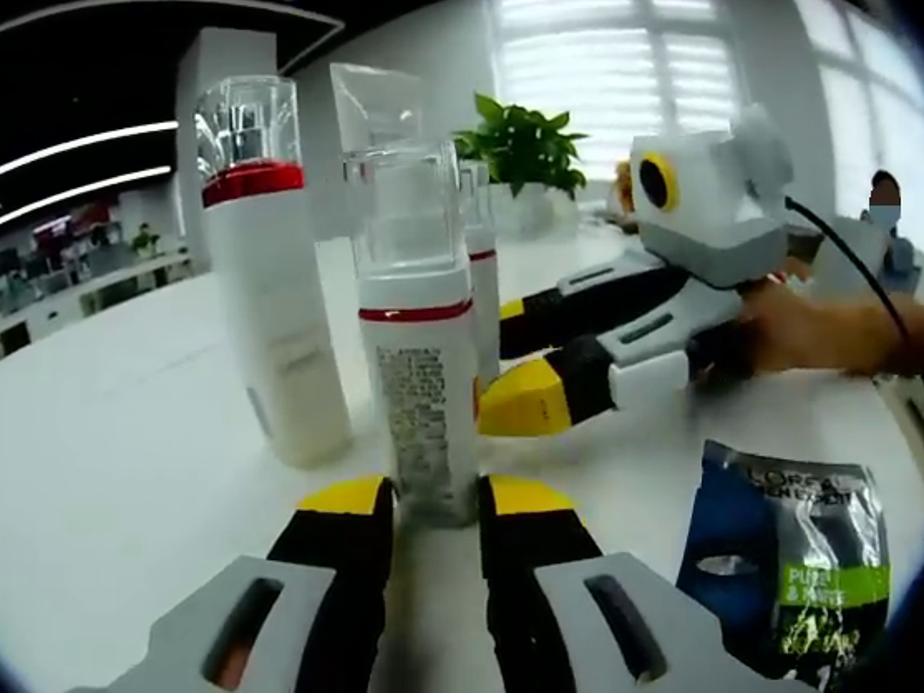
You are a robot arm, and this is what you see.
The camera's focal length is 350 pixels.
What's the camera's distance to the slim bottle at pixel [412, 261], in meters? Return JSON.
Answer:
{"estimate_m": 0.078}
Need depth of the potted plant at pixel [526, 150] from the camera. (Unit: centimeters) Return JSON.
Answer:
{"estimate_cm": 74.1}
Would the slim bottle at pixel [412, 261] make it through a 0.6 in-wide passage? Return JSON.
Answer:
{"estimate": false}
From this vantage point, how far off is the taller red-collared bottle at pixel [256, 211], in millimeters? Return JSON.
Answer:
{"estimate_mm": 109}
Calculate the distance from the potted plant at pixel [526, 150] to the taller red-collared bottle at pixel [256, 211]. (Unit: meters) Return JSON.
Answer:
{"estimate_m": 0.784}
